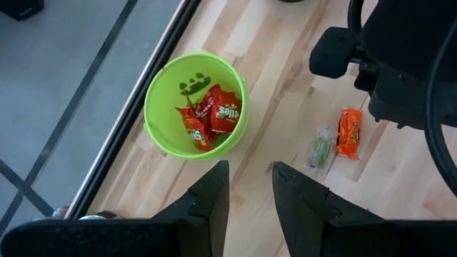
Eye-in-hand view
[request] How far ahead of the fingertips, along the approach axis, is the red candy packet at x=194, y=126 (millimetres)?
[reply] About 230 millimetres.
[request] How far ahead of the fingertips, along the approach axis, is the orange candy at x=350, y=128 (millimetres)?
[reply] About 234 millimetres.
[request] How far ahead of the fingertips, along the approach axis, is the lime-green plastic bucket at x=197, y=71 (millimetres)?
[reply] About 277 millimetres.
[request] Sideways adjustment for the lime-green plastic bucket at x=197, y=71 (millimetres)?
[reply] 63 millimetres to the left.
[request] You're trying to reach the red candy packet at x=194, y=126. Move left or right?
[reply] Left.
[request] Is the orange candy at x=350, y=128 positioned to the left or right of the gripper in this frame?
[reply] Right.
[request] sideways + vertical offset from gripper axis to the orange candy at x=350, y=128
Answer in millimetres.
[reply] 171 millimetres to the right, 60 millimetres down.
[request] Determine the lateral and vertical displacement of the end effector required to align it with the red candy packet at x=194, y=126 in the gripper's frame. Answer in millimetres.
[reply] 65 millimetres to the left, 56 millimetres down.
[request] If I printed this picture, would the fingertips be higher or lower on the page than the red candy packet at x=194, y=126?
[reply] Lower.
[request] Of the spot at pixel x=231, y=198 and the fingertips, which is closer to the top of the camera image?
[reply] The fingertips.
